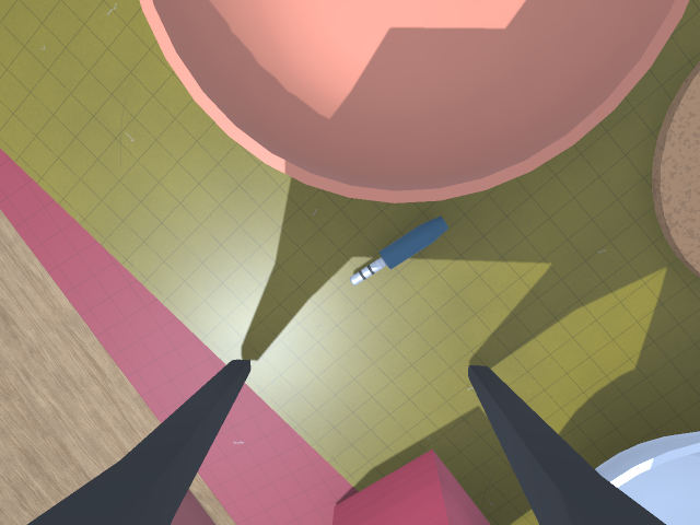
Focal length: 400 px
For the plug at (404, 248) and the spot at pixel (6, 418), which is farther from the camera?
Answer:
the spot at pixel (6, 418)
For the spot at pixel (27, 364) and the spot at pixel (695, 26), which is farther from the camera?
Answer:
the spot at pixel (27, 364)
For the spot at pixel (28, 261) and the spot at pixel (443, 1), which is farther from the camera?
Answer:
the spot at pixel (28, 261)
